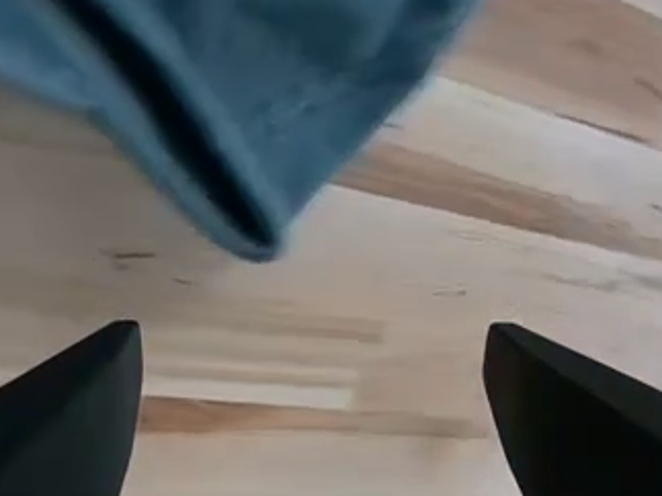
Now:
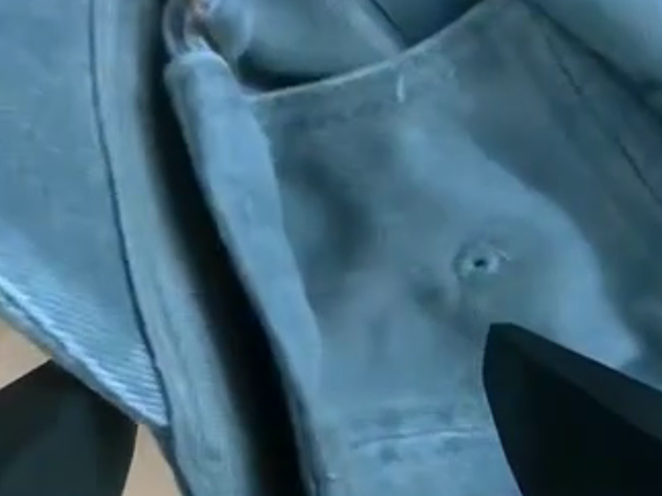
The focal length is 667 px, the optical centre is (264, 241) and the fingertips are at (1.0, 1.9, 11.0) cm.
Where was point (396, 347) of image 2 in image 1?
[241, 53]
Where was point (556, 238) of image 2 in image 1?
out of view
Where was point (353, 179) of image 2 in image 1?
out of view
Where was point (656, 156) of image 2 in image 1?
out of view
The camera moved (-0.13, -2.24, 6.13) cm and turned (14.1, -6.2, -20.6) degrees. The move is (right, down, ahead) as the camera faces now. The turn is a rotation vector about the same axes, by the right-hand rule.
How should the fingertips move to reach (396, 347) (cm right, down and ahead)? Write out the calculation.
Match in image 1: (241, 53)
Lens distortion: small
With the camera's turn undone = (241, 53) rotated by (-14.1, 6.2, 20.6) degrees = (349, 234)
Parallax in y = 234 - 347 = -113 px
Pixels from centre = 234 - 241 = -7 px
Depth = (focal length · move down - pixels from centre · move ahead) / parallax = (667 · (-2.24) - (-7) · 6.13) / (-113) = (-1494.08 - (-42.91)) / (-113) = -1451.17 / (-113) = 12.8 cm
Right of the camera = (x - centre x) · depth / focal length = (396 - 264) · 12.8 / 667 = 2.5 cm
Down from the camera = (y - centre y) · depth / focal length = (347 - 241) · 12.8 / 667 = 2.0 cm
Offset = (right, down, depth) - fingertips = (2.5, 2.0, 12.8) - (1.0, 1.9, 11.0) = (1.5, 0.1, 1.8) cm
Would closing now pinch that exact spot? no
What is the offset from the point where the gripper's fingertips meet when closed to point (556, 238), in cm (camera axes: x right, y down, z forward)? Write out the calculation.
Match in image 1: out of view, so can't triangulate
Depth by eye ≈ 12.5 cm
Right of the camera = (x - centre x) · depth / focal length = (556 - 264) · 12.5 / 667 = 5.5 cm
Down from the camera = (y - centre y) · depth / focal length = (238 - 241) · 12.5 / 667 = -0.1 cm
Offset = (right, down, depth) - fingertips = (5.5, -0.1, 12.5) - (1.0, 1.9, 11.0) = (4.5, -2.0, 1.5) cm
Would closing now pinch that exact spot? no
